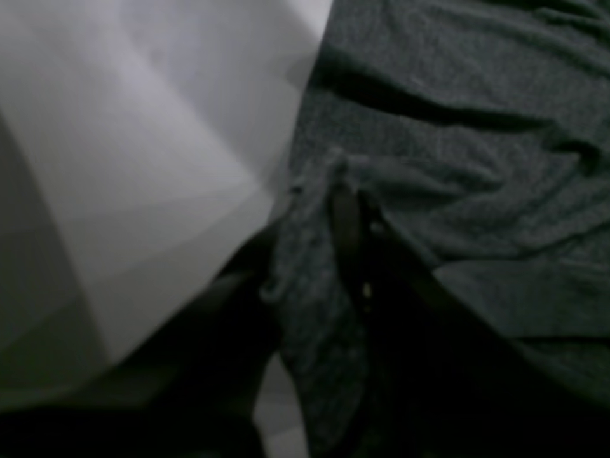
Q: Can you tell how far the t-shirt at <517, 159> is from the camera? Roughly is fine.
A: 0.25 metres.
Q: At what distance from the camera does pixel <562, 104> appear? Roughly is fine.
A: 0.26 metres.
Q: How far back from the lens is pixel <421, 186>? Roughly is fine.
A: 0.23 metres.
